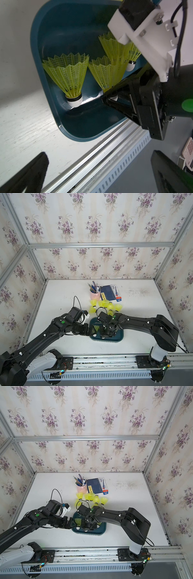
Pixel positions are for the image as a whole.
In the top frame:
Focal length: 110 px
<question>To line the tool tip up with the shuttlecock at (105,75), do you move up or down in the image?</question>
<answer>up</answer>
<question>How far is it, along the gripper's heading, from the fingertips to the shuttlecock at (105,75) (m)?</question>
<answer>0.102</answer>
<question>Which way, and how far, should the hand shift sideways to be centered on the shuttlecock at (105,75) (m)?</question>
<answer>right: 0.007</answer>
